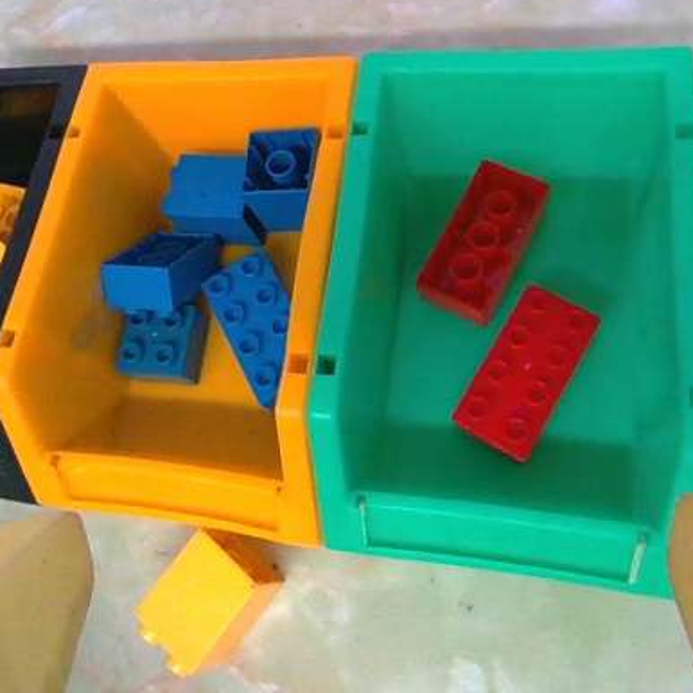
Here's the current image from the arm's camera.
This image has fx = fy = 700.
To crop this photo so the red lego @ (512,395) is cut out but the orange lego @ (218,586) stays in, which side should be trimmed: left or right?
Right.

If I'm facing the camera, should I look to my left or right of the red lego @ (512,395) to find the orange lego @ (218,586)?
Right.

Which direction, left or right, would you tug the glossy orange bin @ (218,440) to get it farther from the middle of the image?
Left.

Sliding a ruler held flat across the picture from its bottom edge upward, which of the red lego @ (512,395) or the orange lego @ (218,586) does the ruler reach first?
The orange lego.

